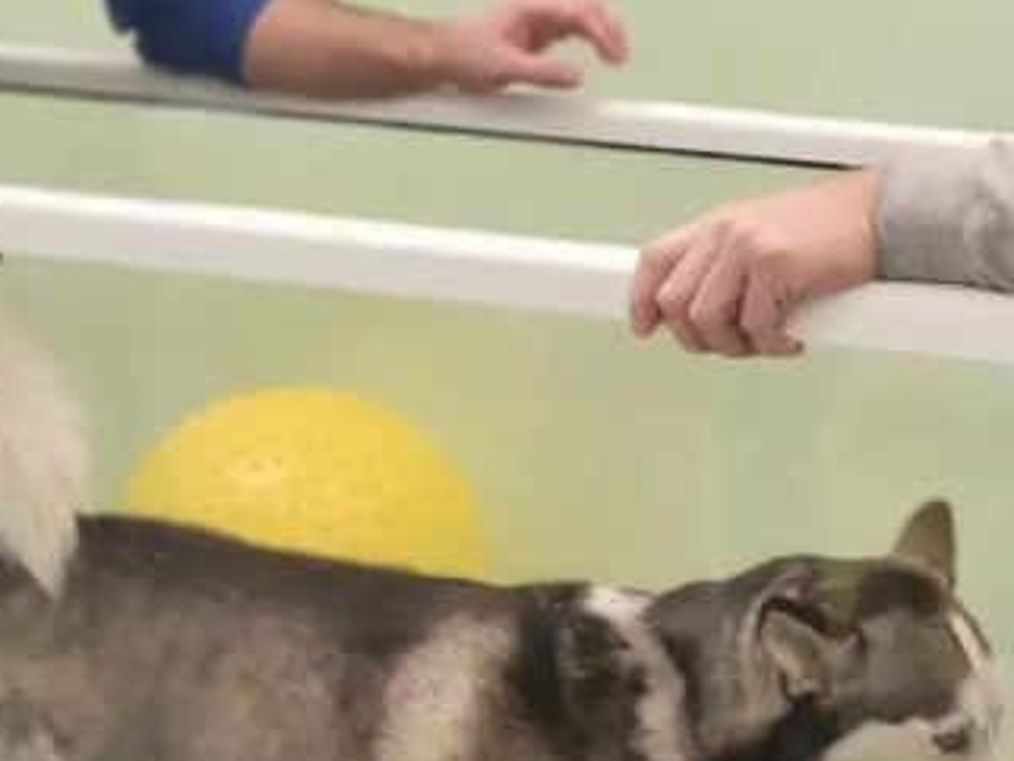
distance camera to the surface at (1002, 528): 4.21 m
the yellow exercise ball distance from lens: 4.51 m
the surface at (345, 661) camera distance: 4.35 m
sensor-to-surface at (870, 633) distance: 4.11 m
depth to the surface at (816, 269): 3.81 m
est. distance the yellow exercise ball at (317, 481) to the surface at (1002, 528): 0.85 m
Distance (the surface at (816, 269), the surface at (870, 633)): 0.48 m
